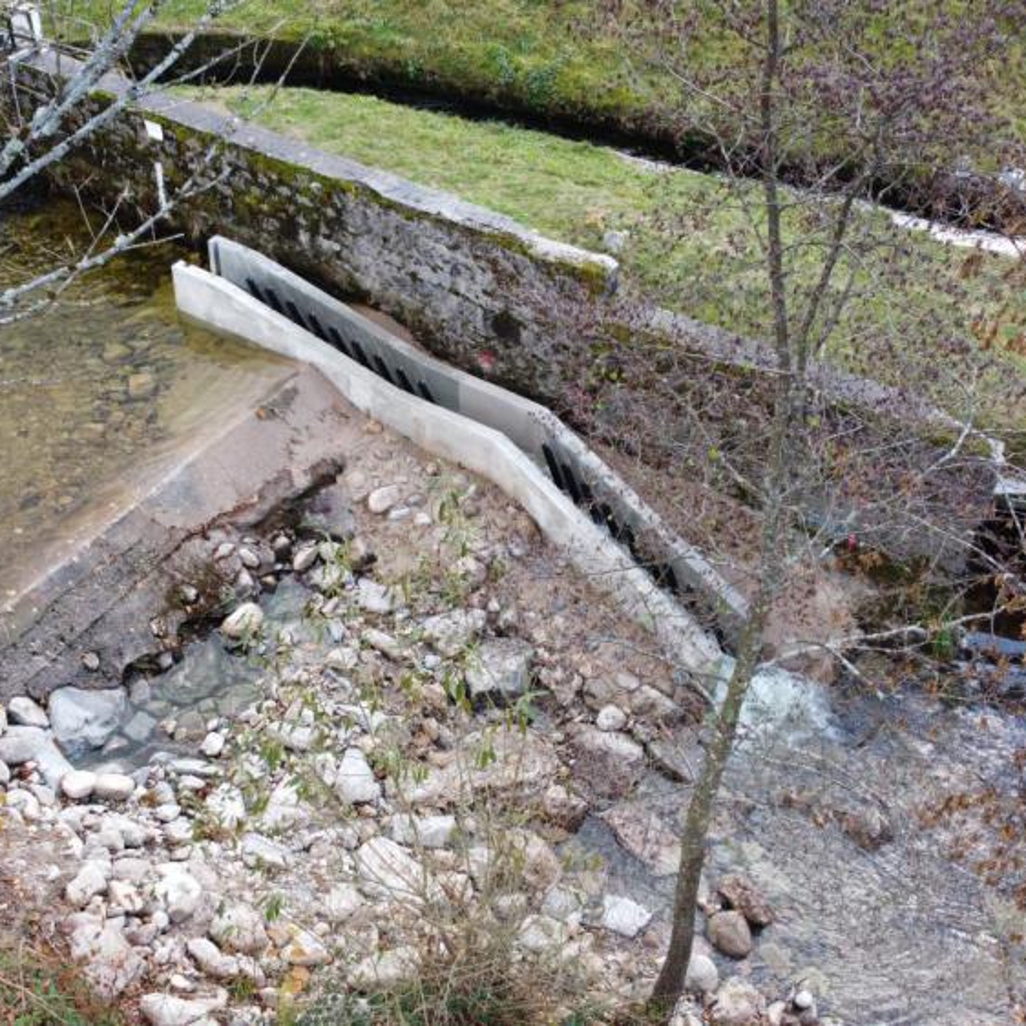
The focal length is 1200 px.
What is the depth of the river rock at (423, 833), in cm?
613.3
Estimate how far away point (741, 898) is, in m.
6.352
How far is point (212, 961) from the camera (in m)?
5.332
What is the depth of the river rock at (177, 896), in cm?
560.5
